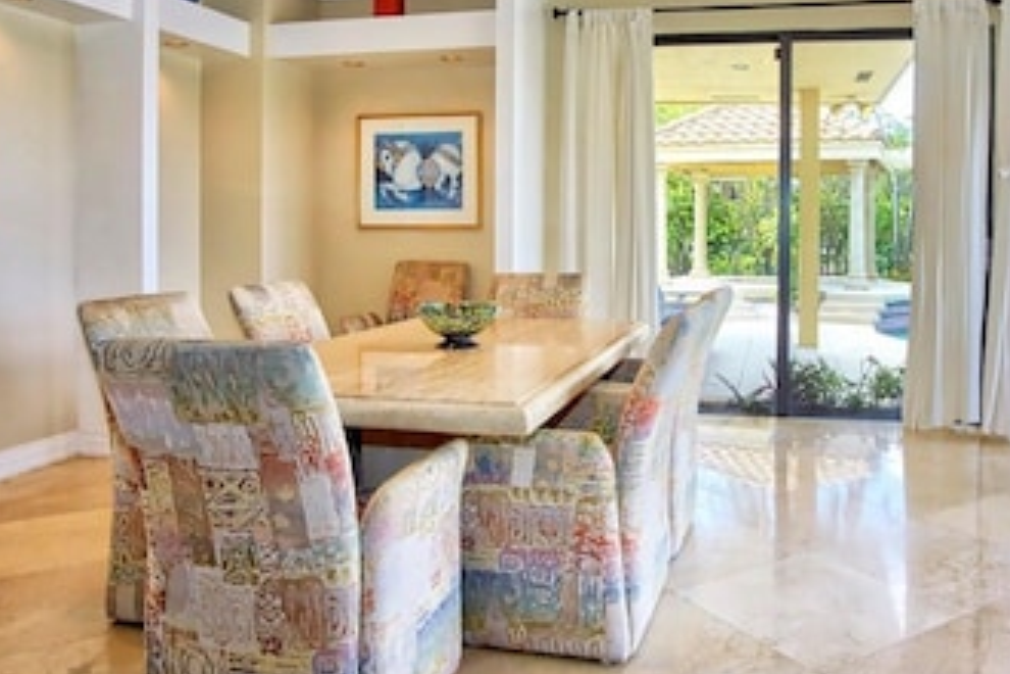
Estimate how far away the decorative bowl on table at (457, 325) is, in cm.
291.4
